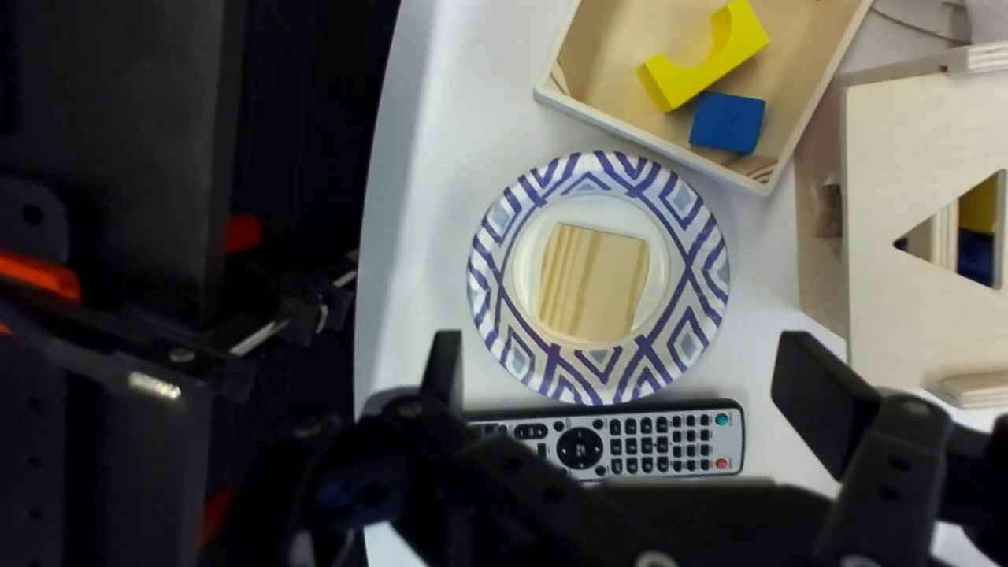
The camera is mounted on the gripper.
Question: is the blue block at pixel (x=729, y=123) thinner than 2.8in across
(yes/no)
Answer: yes

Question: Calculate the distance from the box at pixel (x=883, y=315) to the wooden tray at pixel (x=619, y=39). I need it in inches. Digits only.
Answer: 7.9

